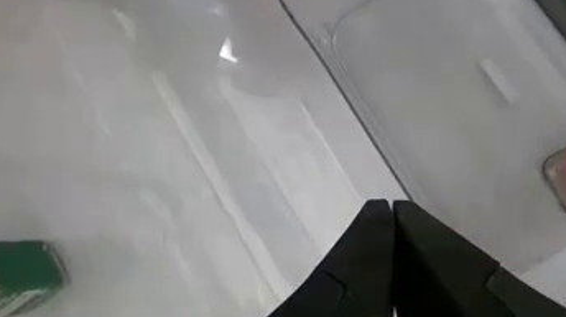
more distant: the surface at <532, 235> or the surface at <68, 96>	surface at <68, 96>
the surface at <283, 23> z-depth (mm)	423
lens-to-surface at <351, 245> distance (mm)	82
